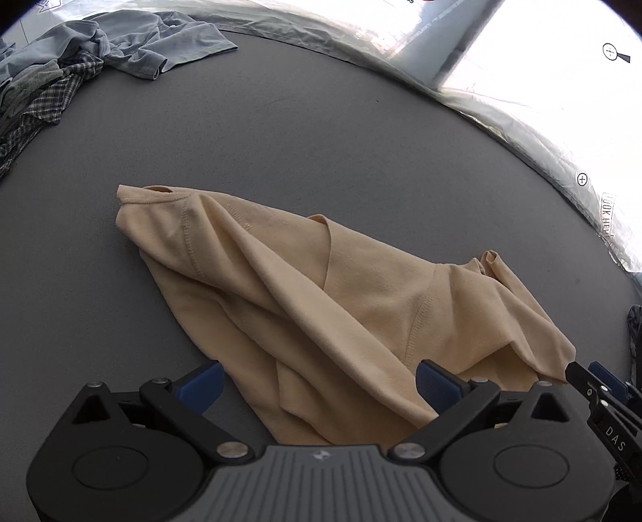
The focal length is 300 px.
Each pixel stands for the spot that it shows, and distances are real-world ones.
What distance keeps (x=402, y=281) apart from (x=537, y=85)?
1.324 feet

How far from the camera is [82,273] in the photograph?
0.185m

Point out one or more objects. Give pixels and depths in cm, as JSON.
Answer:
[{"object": "grey worktop", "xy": [280, 133], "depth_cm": 27.4}]

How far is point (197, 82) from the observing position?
10.76 inches

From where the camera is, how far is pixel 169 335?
7.62 inches

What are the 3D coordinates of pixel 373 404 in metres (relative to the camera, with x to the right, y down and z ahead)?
(0.032, 0.067, 0.169)

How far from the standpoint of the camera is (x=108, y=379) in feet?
0.561

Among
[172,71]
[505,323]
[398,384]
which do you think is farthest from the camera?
[172,71]

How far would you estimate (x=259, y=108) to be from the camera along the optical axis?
0.279 metres

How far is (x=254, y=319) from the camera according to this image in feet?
0.585

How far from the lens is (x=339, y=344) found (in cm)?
16.4

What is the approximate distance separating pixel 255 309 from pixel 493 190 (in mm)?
353

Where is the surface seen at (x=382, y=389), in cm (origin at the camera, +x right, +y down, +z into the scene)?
(3.5, 5.4, 15.9)

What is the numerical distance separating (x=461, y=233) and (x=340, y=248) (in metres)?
0.169

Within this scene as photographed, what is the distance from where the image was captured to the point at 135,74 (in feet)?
0.830

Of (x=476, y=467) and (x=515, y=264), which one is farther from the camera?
(x=515, y=264)

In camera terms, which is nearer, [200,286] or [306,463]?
[306,463]

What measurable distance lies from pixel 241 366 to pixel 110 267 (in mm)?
134
